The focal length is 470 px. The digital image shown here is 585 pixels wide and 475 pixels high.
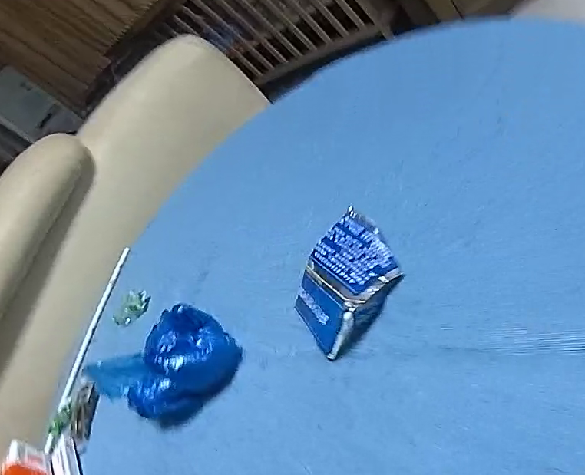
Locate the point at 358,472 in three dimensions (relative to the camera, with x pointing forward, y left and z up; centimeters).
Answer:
(22.5, -3.5, -12.3)

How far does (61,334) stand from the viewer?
67.6 cm

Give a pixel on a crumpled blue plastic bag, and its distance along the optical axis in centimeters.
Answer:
(183, 364), 32.8 centimeters

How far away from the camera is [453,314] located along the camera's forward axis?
9.87 inches

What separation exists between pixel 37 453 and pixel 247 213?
0.378m

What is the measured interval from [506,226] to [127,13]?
3382mm

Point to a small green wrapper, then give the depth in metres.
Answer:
(131, 306), 0.557 metres

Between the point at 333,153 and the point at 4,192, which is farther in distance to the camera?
the point at 4,192

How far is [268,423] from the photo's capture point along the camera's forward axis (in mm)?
292

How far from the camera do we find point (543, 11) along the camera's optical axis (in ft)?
5.023

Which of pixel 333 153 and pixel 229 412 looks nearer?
pixel 229 412

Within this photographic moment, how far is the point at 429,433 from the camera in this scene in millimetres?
213

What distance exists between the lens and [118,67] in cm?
321.4

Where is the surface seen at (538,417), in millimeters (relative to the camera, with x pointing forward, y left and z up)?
(181, -112, -75)

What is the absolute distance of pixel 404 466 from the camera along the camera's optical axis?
0.210m

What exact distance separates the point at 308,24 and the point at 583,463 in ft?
6.916

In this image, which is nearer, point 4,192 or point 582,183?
point 582,183

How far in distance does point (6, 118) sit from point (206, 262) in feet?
13.656

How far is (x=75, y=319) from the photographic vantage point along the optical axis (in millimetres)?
693
